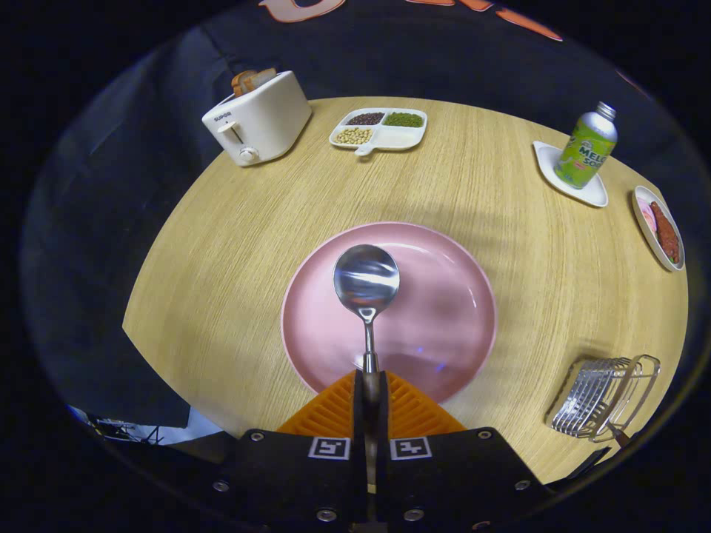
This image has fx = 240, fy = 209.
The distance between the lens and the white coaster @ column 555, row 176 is 24.7 centimetres.
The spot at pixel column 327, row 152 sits 36.5 centimetres from the camera.
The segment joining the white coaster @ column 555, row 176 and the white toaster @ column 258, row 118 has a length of 46.4 centimetres.
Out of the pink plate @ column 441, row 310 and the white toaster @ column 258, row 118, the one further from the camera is the white toaster.
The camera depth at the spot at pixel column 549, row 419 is 13.8 centimetres.
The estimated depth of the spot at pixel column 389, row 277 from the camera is 15.2 centimetres.
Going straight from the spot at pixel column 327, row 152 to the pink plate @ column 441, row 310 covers 33.2 centimetres.
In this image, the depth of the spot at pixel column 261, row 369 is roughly 23.8 centimetres.
